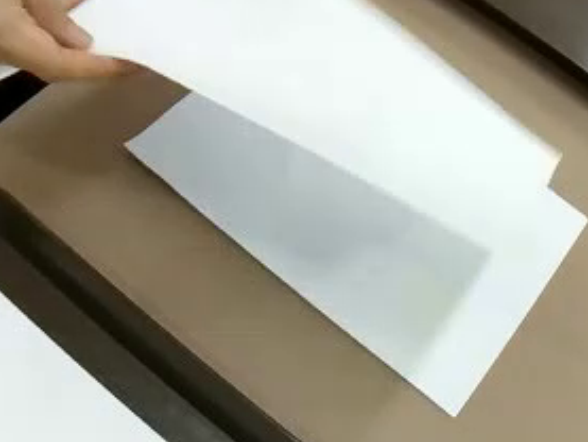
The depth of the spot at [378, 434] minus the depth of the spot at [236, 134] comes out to -9 centimetres.
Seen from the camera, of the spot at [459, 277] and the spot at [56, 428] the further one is the spot at [459, 277].
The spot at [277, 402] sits 47 centimetres from the camera.
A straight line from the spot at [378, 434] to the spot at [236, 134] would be 24 centimetres long.
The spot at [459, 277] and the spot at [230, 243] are 16 centimetres apart.
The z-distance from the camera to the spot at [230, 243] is 52 centimetres.
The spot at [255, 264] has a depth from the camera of 51 centimetres.
